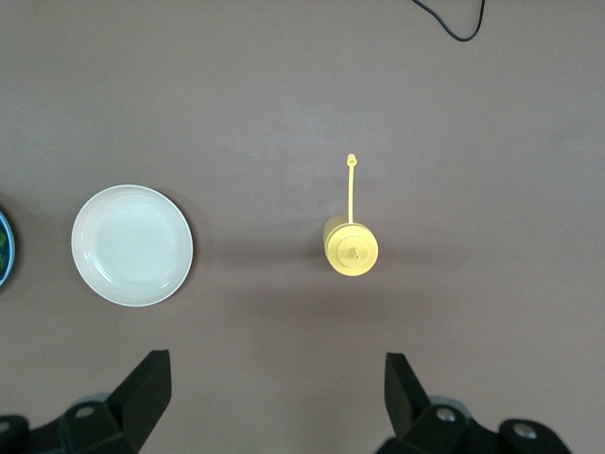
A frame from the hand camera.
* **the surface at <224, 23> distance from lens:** 56.4 cm.
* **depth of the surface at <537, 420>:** 62.8 cm.
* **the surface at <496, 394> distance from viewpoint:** 62.4 cm.
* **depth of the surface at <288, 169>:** 58.7 cm.
